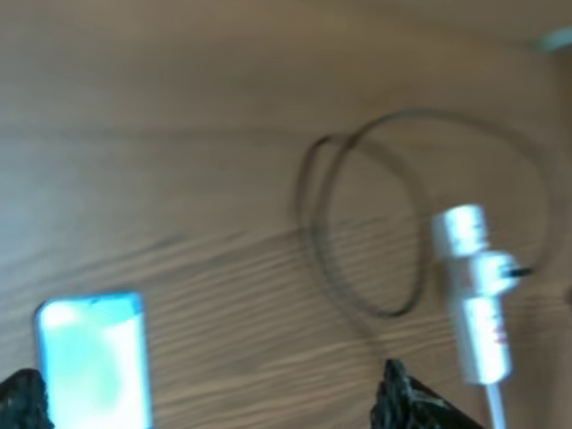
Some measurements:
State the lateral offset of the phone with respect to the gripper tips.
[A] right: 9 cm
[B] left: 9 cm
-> [B]
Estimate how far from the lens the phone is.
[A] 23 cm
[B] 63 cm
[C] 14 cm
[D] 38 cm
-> [D]
